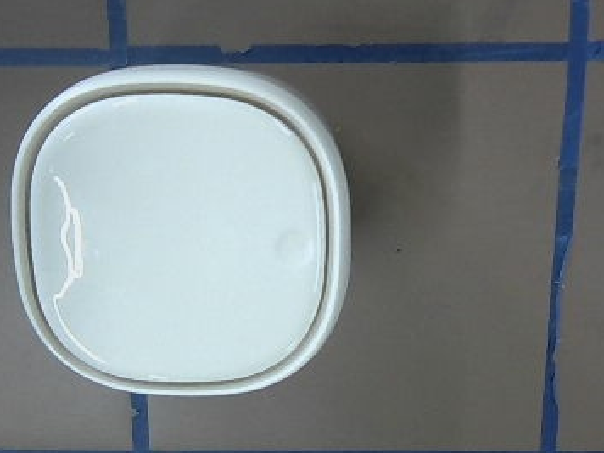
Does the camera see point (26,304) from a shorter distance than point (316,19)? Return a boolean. true
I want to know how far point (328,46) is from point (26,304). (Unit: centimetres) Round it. ~21 centimeters
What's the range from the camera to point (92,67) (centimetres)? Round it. Depth: 43 centimeters.
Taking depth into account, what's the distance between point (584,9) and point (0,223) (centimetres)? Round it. 34 centimeters
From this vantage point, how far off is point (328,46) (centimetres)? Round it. About 42 centimeters from the camera.
